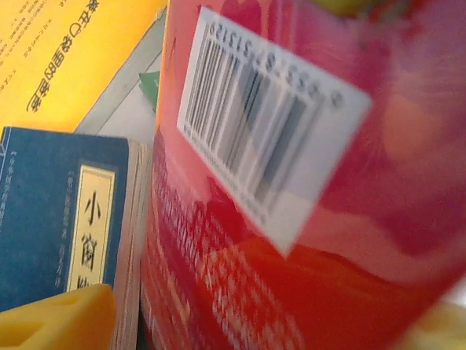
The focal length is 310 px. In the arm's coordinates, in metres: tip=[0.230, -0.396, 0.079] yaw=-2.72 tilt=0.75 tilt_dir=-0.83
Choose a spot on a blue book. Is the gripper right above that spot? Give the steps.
Blue book: at (58, 232)
Spot straight below the gripper: (252, 290)
Offset right in the image ≈ -0.103 m
Offset up in the image ≈ 0.027 m
Image right, in the arm's axes = (cos(yaw), sin(yaw)) = (cos(-2.72), sin(-2.72)) = (-0.912, -0.409)
Image up, in the arm's axes = (-sin(yaw), cos(yaw)) = (0.409, -0.912)
Move = offset right · image right + offset up · image up = -0.103 · (-0.912, -0.409) + 0.027 · (0.409, -0.912) = (0.105, 0.018) m
Goal = tip + move = (0.230, -0.396) + (0.105, 0.018) = (0.335, -0.378) m
Distance to move = √(0.105² + 0.018²) = 0.107 m
Lined up (within 0.02 m)? 0.107 ≥ 0.02, so no
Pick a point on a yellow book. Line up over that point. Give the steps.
Yellow book: at (47, 53)
Spot straight below the gripper: (252, 290)
Offset right in the image ≈ -0.130 m
Offset up in the image ≈ 0.144 m
Image right, in the arm's axes = (cos(yaw), sin(yaw)) = (cos(-2.72), sin(-2.72)) = (-0.912, -0.409)
Image up, in the arm's axes = (-sin(yaw), cos(yaw)) = (0.409, -0.912)
Move = offset right · image right + offset up · image up = -0.130 · (-0.912, -0.409) + 0.144 · (0.409, -0.912) = (0.177, -0.078) m
Goal = tip + move = (0.230, -0.396) + (0.177, -0.078) = (0.407, -0.474) m
Distance to move = √(0.177² + (-0.078)²) = 0.193 m
Lined up before moving (within 0.02 m)? 0.193 ≥ 0.02, so no
